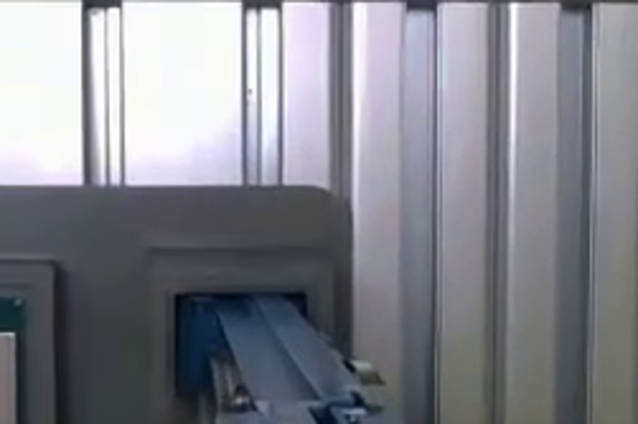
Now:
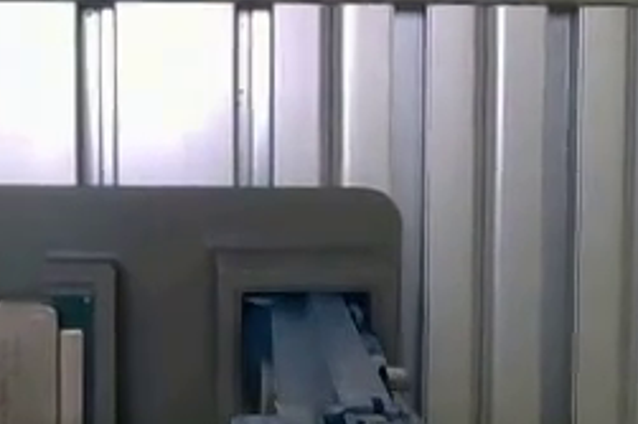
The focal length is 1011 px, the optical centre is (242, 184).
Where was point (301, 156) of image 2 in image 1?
[310, 155]
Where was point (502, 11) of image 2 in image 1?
[514, 8]
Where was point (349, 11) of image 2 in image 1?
[359, 8]
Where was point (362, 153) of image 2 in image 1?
[372, 153]
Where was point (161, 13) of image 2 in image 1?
[168, 11]
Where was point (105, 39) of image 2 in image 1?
[111, 37]
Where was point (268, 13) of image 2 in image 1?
[276, 11]
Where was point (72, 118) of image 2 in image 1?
[79, 116]
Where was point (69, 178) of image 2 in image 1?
[75, 178]
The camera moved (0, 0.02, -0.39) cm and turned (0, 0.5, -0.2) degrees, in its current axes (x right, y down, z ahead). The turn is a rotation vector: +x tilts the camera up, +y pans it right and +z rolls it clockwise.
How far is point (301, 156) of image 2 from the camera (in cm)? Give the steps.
Same point in image 1: (310, 155)
Lens distortion: small
Without the rotation = (310, 155) rotated by (0, -0.5, 0.2) degrees = (301, 155)
Parallax in y = 155 - 156 = -1 px, too small to triangulate
Depth ≈ 26.2 cm
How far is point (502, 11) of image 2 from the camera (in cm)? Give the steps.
Same point in image 1: (514, 8)
Lens distortion: small
Without the rotation = (514, 8) rotated by (0, -0.5, 0.2) degrees = (505, 9)
Parallax in x = 505 - 502 = 3 px, too small to triangulate
Depth ≈ 26.7 cm
